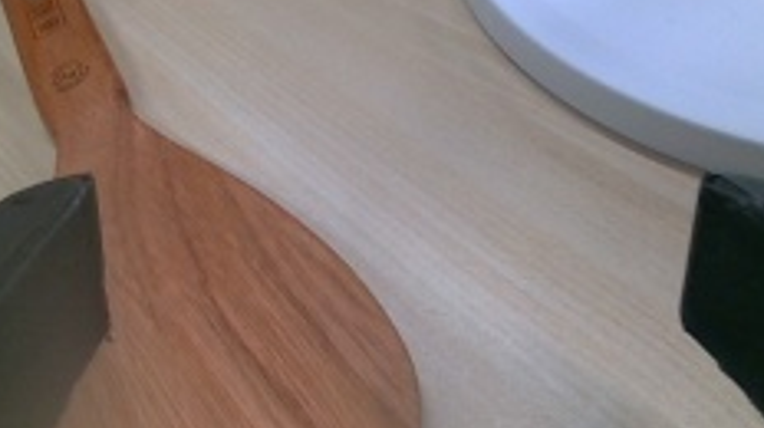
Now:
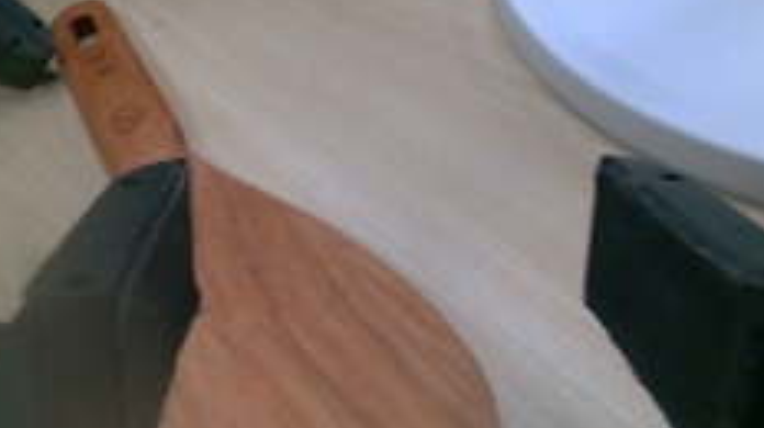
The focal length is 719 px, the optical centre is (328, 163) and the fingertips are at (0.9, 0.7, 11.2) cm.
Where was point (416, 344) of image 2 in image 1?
[345, 322]
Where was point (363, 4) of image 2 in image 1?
out of view
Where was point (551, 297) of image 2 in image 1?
[493, 267]
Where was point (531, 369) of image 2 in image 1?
[468, 340]
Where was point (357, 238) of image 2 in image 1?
[295, 207]
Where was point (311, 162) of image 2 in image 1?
[254, 126]
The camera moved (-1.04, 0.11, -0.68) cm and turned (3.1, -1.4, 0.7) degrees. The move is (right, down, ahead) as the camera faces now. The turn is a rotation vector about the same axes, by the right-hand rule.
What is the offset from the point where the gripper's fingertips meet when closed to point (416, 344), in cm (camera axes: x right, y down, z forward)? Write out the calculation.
Match in image 1: (345, 322)
Lens distortion: small
Corrected for the turn = (345, 322) rotated by (-3.1, 1.4, -0.7) degrees = (365, 363)
Parallax in x = 365 − 416 = -51 px
Pixels from centre = 365 − 328 = 37 px
Depth = (focal length × move right − pixels from centre × move ahead) ÷ parallax = (719 × (-1.04) − 37 × (-0.68)) ÷ (-51) = (-747.76 − (-25.16)) ÷ (-51) = -722.6 ÷ (-51) = 14.2 cm
Right of the camera = (x − centre x) × depth ÷ focal length = (416 − 328) × 14.2 ÷ 719 = 1.7 cm
Down from the camera = (y − centre y) × depth ÷ focal length = (344 − 163) × 14.2 ÷ 719 = 3.6 cm
From the fingertips = (right, down, depth) − fingertips = (1.7, 3.6, 14.2) − (0.9, 0.7, 11.2) = (0.8, 2.9, 3.0) cm
Between the fingers? no
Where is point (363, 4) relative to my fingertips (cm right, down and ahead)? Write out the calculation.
Match in image 1: out of view, so can't triangulate
Estimated depth ≈ 23.4 cm
Right of the camera = (x − centre x) × depth ÷ focal length = (363 − 328) × 23.4 ÷ 719 = 1.1 cm
Down from the camera = (y − centre y) × depth ÷ focal length = (4 − 163) × 23.4 ÷ 719 = -5.2 cm
From the fingertips = (right, down, depth) − fingertips = (1.1, -5.2, 23.4) − (0.9, 0.7, 11.2) = (0.2, -5.9, 12.2) cm
Between the fingers? no
